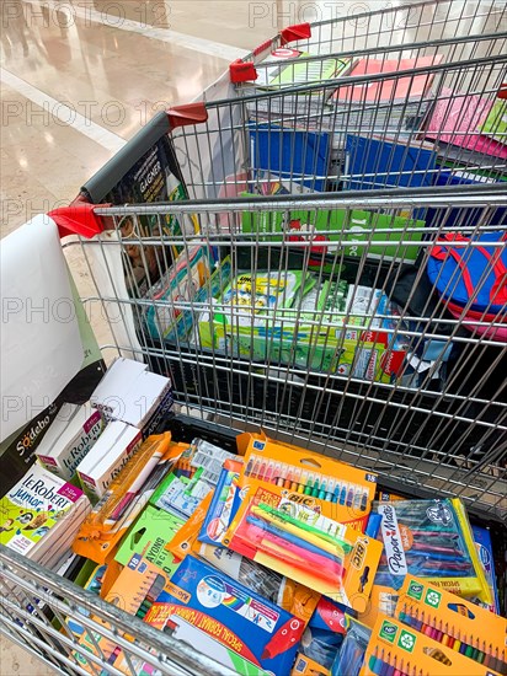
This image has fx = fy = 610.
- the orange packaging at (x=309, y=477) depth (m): 0.79
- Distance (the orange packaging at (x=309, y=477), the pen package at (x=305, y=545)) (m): 0.12
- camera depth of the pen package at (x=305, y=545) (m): 0.69
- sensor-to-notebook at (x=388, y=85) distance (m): 1.16
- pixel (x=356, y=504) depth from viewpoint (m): 0.76
